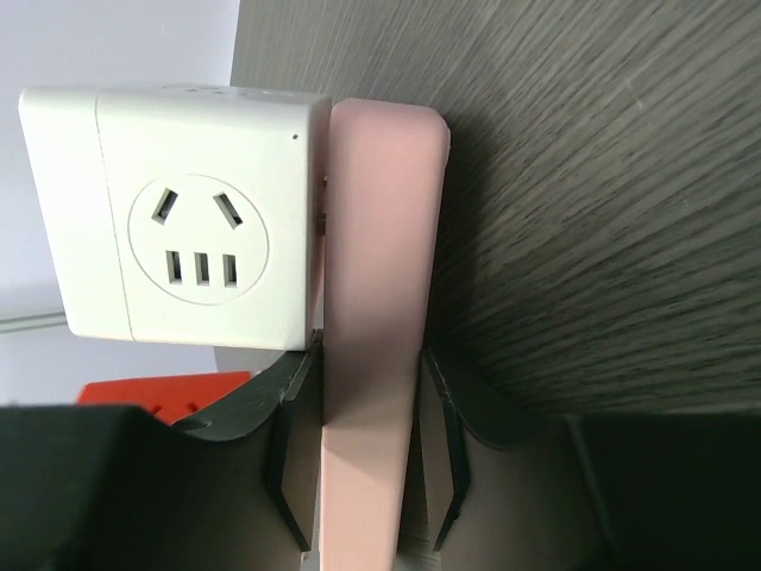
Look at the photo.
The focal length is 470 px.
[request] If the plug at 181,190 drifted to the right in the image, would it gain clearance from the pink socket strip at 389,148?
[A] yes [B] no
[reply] B
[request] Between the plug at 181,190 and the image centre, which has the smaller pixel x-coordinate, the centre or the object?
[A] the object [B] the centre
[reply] A
